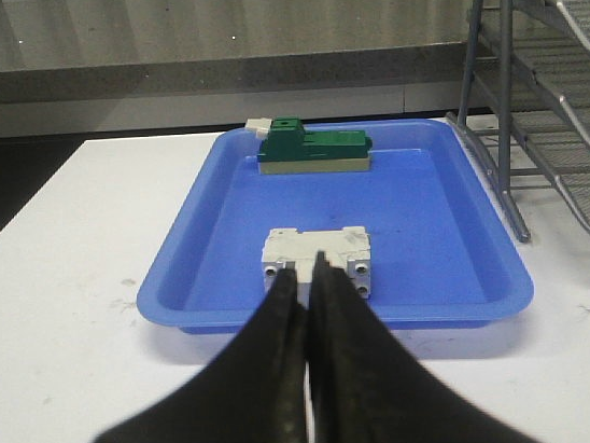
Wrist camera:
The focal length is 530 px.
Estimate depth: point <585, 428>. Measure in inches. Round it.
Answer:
11
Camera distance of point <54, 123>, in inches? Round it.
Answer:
28
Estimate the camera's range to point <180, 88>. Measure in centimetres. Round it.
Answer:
67
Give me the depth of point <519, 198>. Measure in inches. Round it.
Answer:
19
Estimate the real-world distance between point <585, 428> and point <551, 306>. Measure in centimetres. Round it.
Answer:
10
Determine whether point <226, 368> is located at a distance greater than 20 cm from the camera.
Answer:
no
